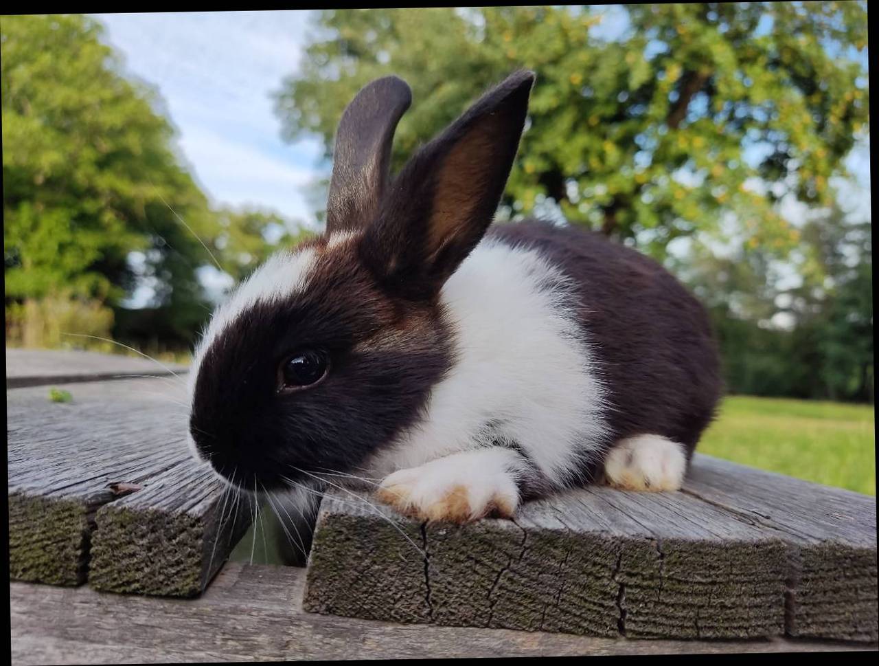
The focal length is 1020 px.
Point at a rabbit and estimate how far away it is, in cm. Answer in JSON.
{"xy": [452, 339], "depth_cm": 38.8}
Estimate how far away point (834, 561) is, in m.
0.333
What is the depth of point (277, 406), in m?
0.359
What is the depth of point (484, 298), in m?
0.405
